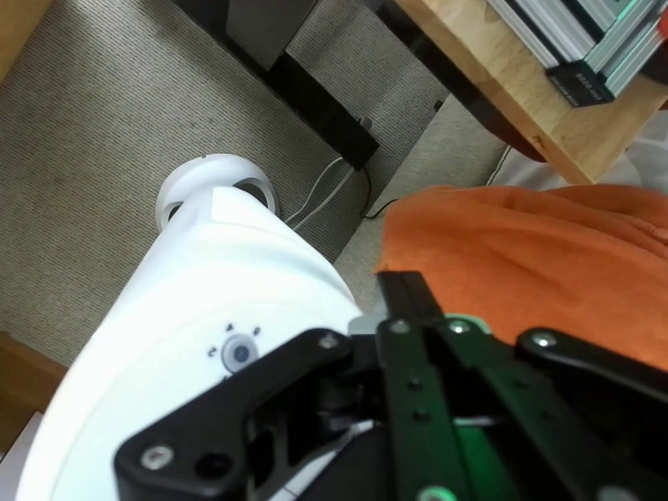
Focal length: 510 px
lens-to-spot at pixel 17,453 distance	974 millimetres
depth of the spot at pixel 196,268	195 millimetres
the spot at pixel 99,226 to the spot at pixel 175,36 straight line	423 millimetres
estimated depth of the spot at pixel 85,213	1042 millimetres
camera range to the spot at pixel 175,36	1019 millimetres
proximity winner the spot at pixel 462,470 vs the spot at pixel 248,31	the spot at pixel 462,470
the spot at pixel 99,226 depth (from camera)	1055 millimetres
Distance (the spot at pixel 462,470, the spot at pixel 17,453)	1168 millimetres
